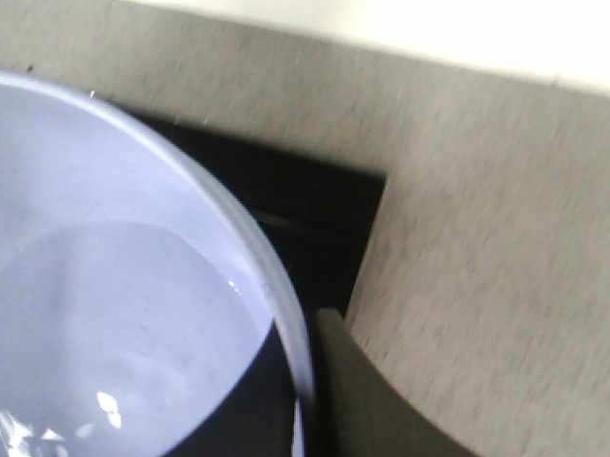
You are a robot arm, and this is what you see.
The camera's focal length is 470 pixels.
The range offset of point (x=264, y=65) beyond point (x=584, y=383) is 9.6 cm.
The distance from point (x=264, y=65) to point (x=235, y=15) is 5.9 cm.
The depth of point (x=558, y=185) is 34.6 cm.
The distance from the camera to point (x=460, y=403) is 31.5 cm.
The camera sees point (x=484, y=130) at a depth of 36.3 cm.
The z-distance from the camera to point (x=53, y=173) is 15.3 cm.
The distance between the lens and point (x=235, y=15) is 42.0 cm.
distance from point (x=558, y=185) to point (x=460, y=403) is roughly 17.2 cm
